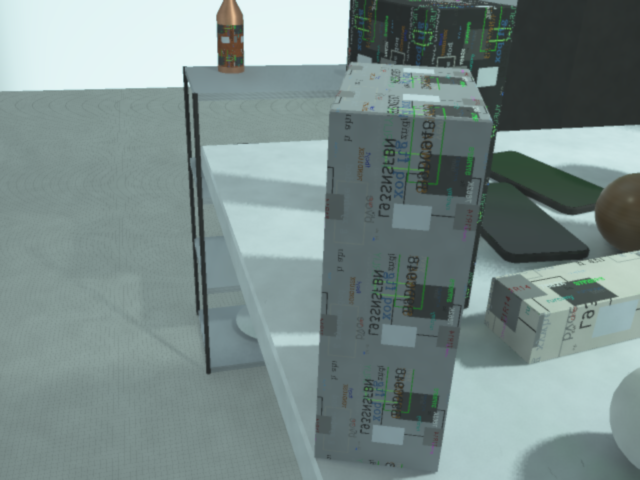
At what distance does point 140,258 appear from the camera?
7.492 feet

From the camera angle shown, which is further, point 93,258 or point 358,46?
point 93,258

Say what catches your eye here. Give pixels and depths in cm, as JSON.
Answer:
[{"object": "box", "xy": [396, 259], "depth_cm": 26.3}]

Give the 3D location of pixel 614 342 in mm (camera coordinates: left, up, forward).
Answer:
(-190, -66, 414)

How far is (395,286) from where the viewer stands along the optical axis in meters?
0.268

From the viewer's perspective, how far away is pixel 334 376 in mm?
292

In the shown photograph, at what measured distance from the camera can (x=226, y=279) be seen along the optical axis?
1.647 meters

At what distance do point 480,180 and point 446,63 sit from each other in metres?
0.130

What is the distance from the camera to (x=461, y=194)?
0.247m

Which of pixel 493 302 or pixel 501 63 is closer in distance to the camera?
pixel 501 63

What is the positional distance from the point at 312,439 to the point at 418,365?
7.9 cm

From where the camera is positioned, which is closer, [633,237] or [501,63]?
[501,63]

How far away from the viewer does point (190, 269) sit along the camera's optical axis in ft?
7.299

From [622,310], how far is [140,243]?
2165 mm

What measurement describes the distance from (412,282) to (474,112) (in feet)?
0.239

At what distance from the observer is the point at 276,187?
640 millimetres

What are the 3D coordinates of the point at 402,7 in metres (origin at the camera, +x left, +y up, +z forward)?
(-0.045, 0.126, 0.347)

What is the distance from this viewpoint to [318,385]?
0.296 meters
